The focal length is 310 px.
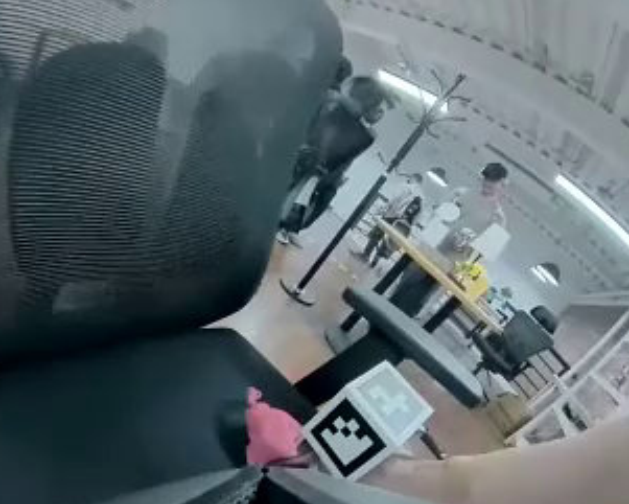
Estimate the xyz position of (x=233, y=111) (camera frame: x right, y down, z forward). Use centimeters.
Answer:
(-9.0, -16.8, 36.1)

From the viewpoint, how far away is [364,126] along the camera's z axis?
1.530 m

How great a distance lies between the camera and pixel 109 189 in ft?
0.861

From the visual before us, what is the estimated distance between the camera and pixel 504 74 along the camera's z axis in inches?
138.12

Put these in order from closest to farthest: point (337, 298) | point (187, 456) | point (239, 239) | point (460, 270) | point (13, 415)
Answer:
point (13, 415) → point (187, 456) → point (239, 239) → point (460, 270) → point (337, 298)

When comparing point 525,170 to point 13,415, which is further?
point 525,170

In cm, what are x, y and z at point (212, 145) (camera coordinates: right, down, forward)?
(-11.3, -12.6, 35.1)

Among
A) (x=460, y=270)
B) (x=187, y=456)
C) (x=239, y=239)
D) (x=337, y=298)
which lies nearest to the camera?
(x=187, y=456)

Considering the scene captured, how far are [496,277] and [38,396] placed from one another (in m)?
5.262

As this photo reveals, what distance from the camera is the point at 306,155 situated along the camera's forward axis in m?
1.534

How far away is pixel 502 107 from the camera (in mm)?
4560

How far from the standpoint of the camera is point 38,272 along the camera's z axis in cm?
22.4

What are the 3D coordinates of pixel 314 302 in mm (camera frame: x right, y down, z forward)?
(5, 348, 2208)

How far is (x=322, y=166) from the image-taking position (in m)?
1.631

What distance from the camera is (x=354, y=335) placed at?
2.103 meters

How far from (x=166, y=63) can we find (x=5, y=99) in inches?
5.89

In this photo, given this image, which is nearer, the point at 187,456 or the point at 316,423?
the point at 316,423

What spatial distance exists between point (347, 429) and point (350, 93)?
4.747ft

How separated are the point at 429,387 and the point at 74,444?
8.561 feet

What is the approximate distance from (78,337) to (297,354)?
1.379 metres

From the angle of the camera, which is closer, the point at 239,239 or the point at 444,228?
the point at 239,239

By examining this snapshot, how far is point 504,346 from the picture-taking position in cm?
288.8

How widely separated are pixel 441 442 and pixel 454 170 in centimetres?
433.3
